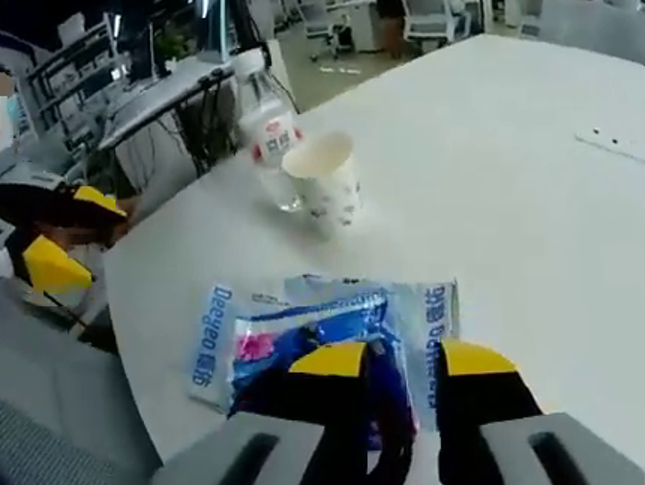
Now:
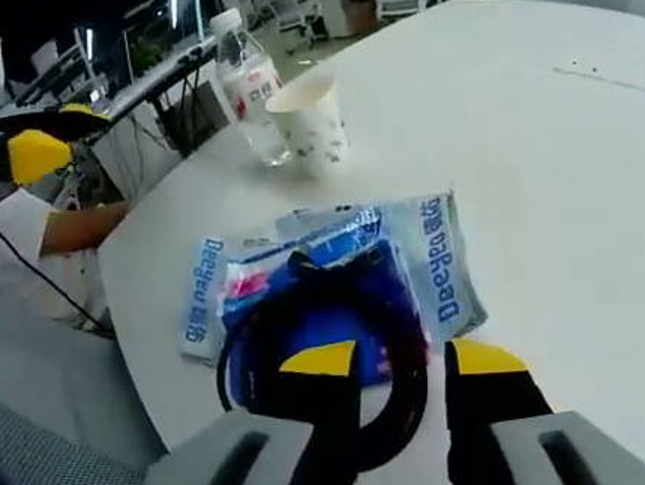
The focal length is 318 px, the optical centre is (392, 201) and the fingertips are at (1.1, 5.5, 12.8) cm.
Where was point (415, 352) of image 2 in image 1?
[404, 435]
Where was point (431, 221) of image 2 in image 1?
[434, 310]
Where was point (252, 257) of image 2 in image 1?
[260, 316]
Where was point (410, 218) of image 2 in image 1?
[414, 304]
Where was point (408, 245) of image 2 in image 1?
[410, 334]
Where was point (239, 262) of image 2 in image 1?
[247, 318]
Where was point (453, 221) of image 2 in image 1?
[454, 313]
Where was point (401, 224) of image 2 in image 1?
[405, 310]
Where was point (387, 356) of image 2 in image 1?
[378, 431]
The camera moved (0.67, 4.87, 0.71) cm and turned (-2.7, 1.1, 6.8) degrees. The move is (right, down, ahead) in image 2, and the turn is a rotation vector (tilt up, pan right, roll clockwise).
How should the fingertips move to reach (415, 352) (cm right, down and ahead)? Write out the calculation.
Same point in image 1: (404, 435)
Lens distortion: too large to triangulate
Depth by eye: about 14.1 cm
Right of the camera: about 1.1 cm
Down from the camera: about 7.3 cm
Offset = (right, down, depth) - fingertips = (1.1, 7.3, 14.1) - (1.1, 5.5, 12.8) = (0.0, 1.8, 1.3) cm
Would the fingertips close on that exact spot? maybe
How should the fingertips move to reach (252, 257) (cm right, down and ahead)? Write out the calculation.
Same point in image 1: (260, 316)
Lens distortion: too large to triangulate
Depth by eye: about 21.5 cm
Right of the camera: about -10.3 cm
Down from the camera: about 4.1 cm
Offset = (right, down, depth) - fingertips = (-10.3, 4.1, 21.5) - (1.1, 5.5, 12.8) = (-11.4, -1.4, 8.7) cm
Would the fingertips close on that exact spot? no
